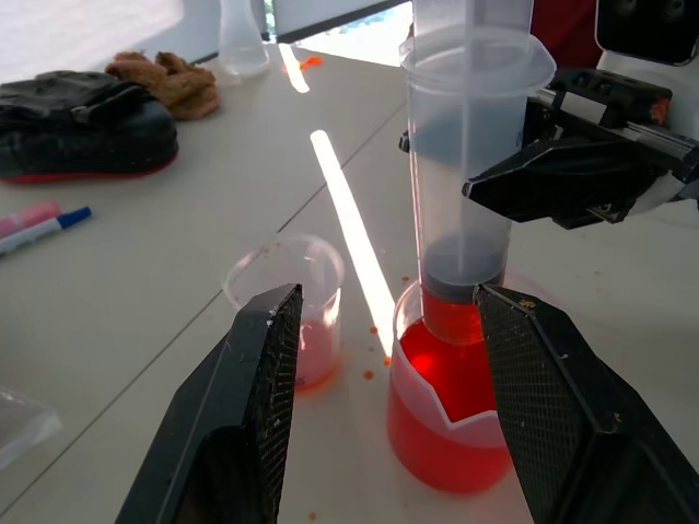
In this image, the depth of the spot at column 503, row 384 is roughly 8.9 cm.
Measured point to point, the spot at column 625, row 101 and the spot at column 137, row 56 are 66.2 cm apart.
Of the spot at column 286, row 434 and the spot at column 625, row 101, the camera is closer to the spot at column 286, row 434.
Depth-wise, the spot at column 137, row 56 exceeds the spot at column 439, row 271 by 43.9 cm.
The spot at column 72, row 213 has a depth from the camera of 46.4 cm.
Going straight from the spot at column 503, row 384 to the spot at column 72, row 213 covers 50.7 cm.
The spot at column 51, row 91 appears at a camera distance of 52.4 cm.
